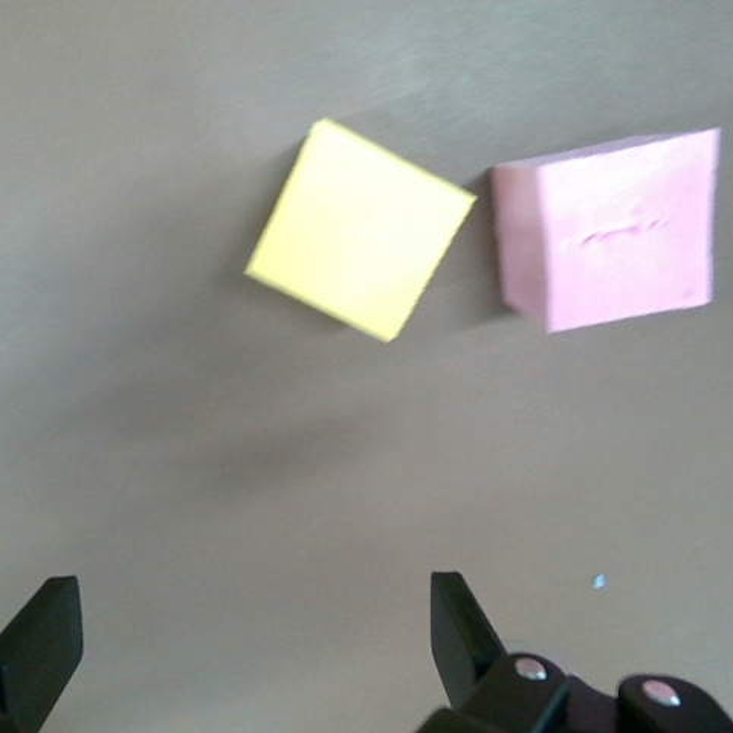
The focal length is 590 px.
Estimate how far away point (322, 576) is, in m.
0.335
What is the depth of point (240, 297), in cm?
28.3
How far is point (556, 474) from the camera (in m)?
0.309
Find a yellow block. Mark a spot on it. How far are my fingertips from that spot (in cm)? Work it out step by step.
Where the fingertips would meet: at (256, 584), depth ≈ 16.4 cm
Yellow block: at (361, 229), depth ≈ 21.3 cm
Forward = object depth - fingertip depth = 21.3 - 16.4 = 4.9 cm
Right of the fingertips ≈ 3.4 cm
Down from the fingertips ≈ -11.0 cm
Total distance = √(forward² + right² + down²) = √(4.9² + 3.4² + (-11.0)²) = 12.5 cm
